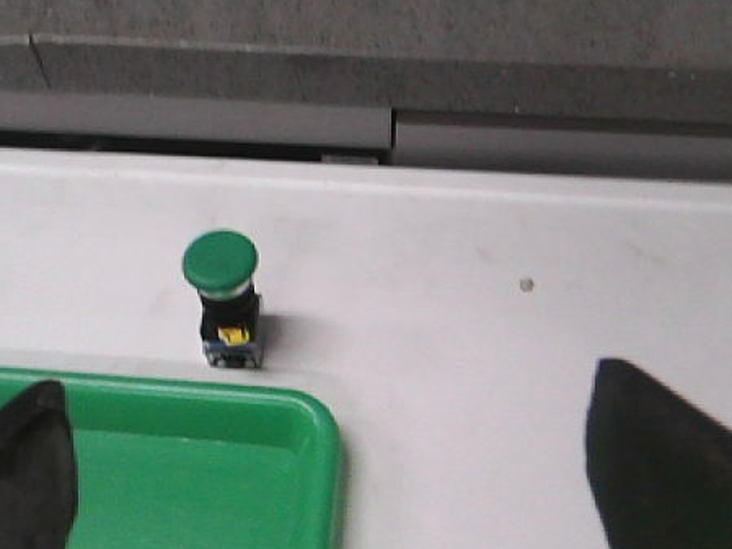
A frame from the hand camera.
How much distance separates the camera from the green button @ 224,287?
roughly 0.391 m
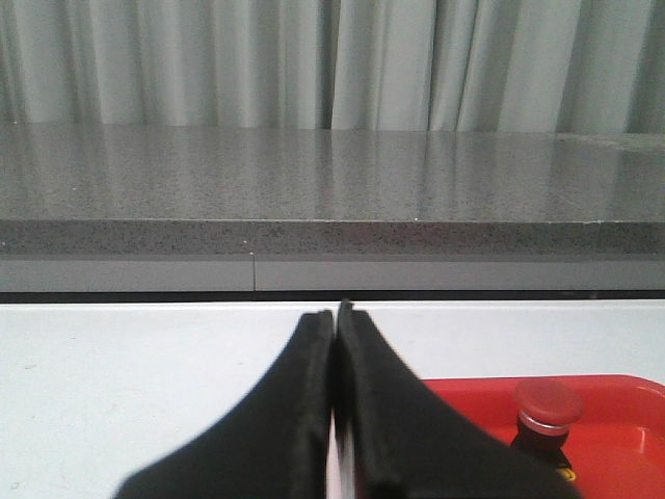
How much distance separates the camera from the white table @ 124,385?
roughly 0.433 m
